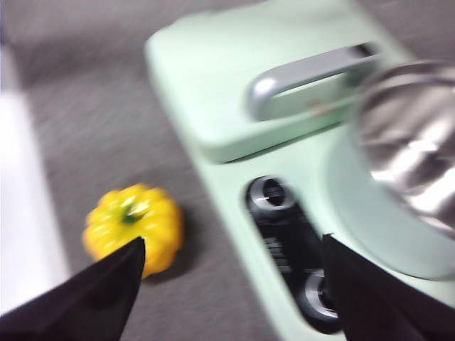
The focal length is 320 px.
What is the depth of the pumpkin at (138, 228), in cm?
27.7
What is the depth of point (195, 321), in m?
0.283
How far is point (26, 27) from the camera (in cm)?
45.3
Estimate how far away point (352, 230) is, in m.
0.265
